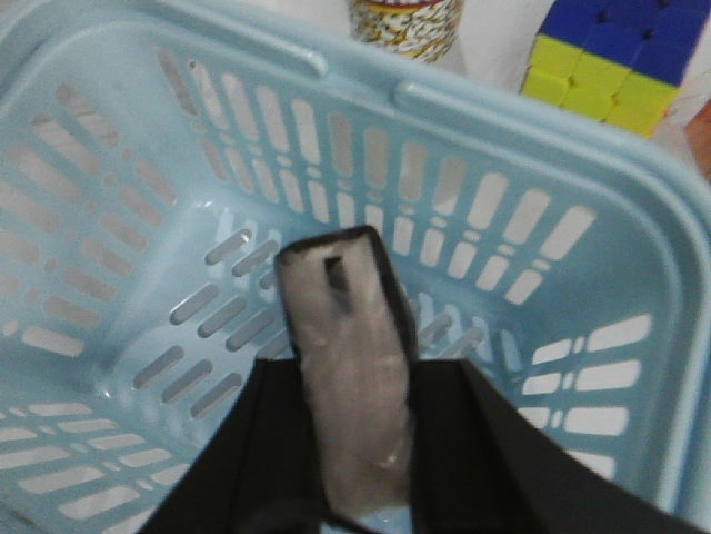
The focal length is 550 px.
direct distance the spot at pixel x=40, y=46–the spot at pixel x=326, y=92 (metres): 0.128
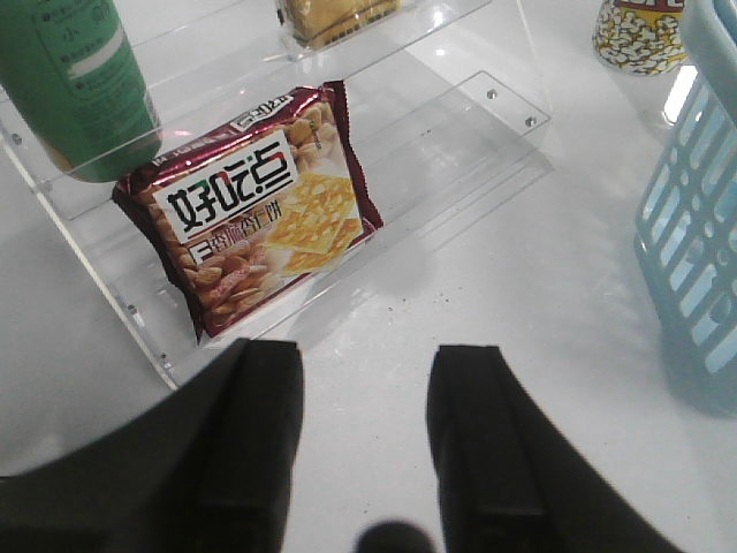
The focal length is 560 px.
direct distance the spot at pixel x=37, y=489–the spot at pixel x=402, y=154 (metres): 0.431
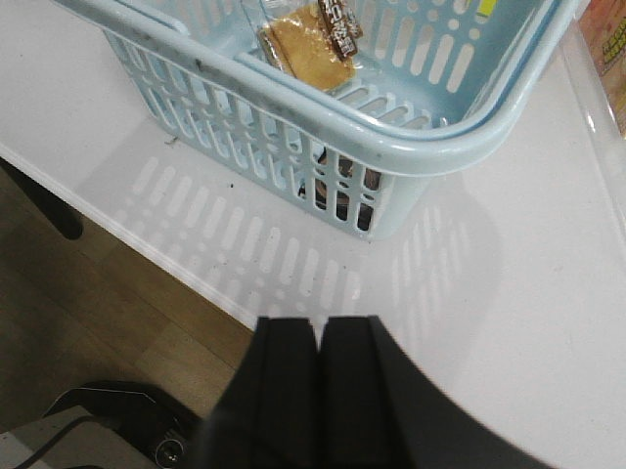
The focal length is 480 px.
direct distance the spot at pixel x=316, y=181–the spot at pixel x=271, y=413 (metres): 0.300
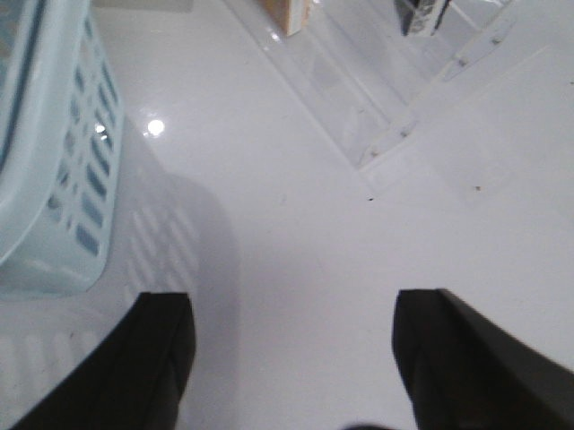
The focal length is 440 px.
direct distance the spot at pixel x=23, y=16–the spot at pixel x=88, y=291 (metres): 0.206
